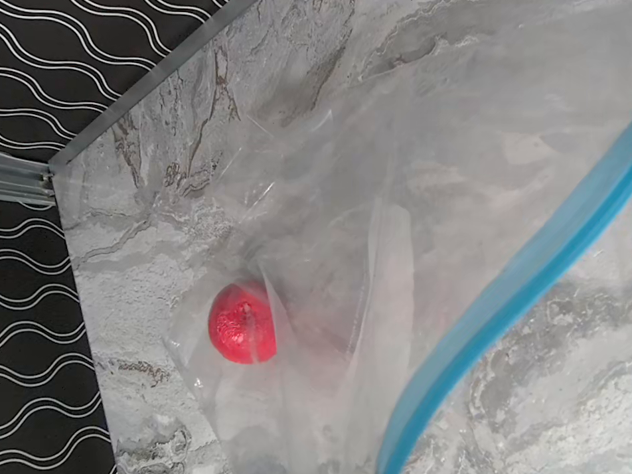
distance camera to the spot at (343, 150) (m) ... 0.36
camera depth of the spot at (627, 338) (m) ... 0.24
distance camera to the spot at (147, 280) (m) ... 0.46
distance from the spot at (343, 150) to the spot at (552, 180) (m) ... 0.16
